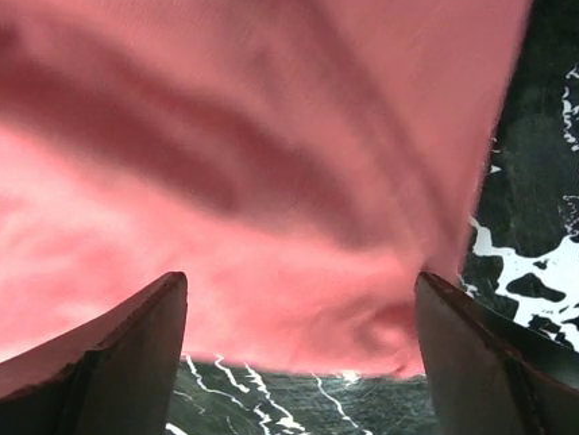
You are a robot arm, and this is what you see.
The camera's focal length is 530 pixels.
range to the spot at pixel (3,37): 5 inches
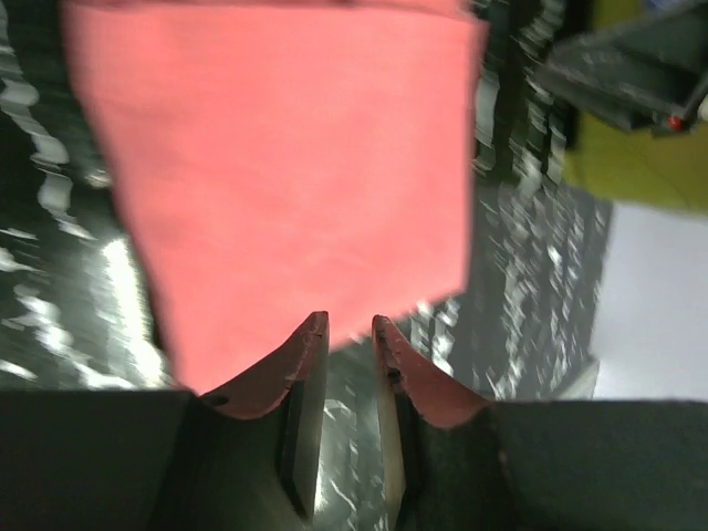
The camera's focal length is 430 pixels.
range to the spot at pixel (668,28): 9 inches
